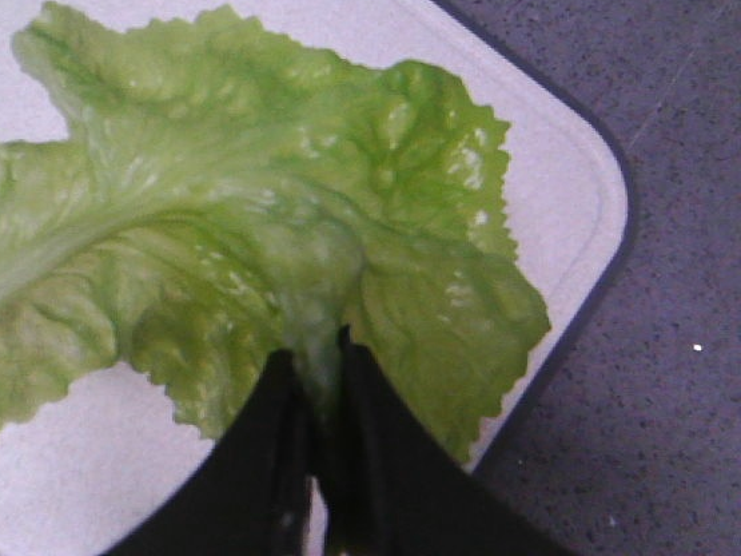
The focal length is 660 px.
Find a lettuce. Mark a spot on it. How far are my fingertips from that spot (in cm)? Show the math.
Where the fingertips would meet: pixel (326, 400), depth ~ 11.7 cm
Lettuce: pixel (250, 194), depth ~ 13.2 cm
Ahead = object depth - fingertip depth = 13.2 - 11.7 = 1.5 cm
Right of the fingertips ~ -1.5 cm
Down from the fingertips ~ -3.7 cm
Total distance = sqrt(ahead**2 + right**2 + down**2) = sqrt(1.5**2 + (-1.5)**2 + (-3.7)**2) = 4.3 cm
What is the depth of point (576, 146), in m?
0.26
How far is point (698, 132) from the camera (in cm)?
27.5
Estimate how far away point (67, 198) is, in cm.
13.9
